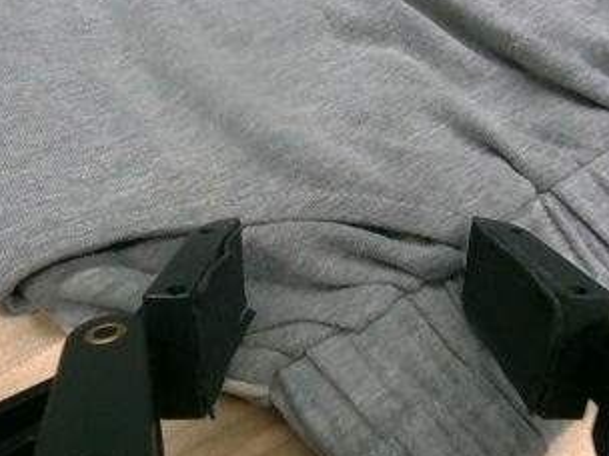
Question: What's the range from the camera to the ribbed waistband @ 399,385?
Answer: 8.6 cm

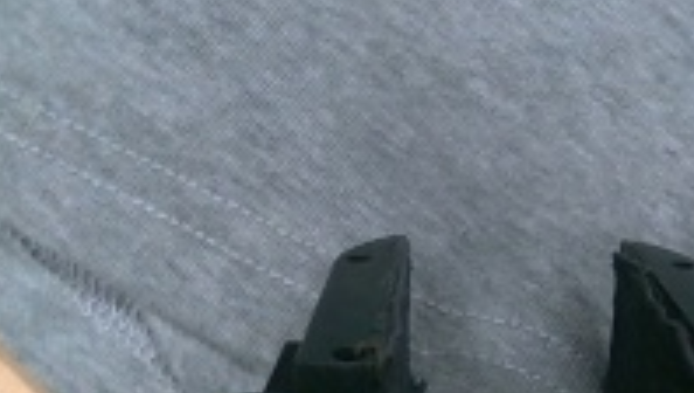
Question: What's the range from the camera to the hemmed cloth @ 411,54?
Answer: 10.8 cm

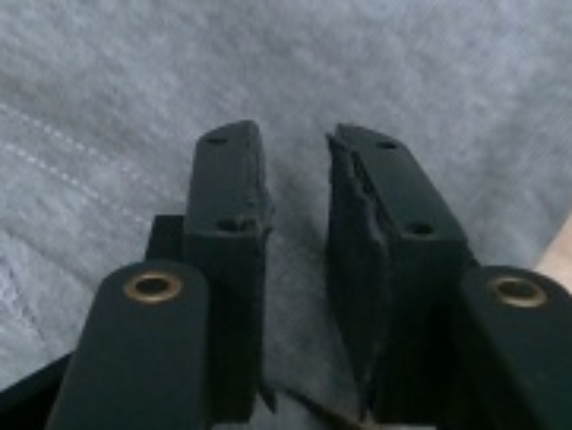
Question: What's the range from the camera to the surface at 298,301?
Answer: 9.8 cm

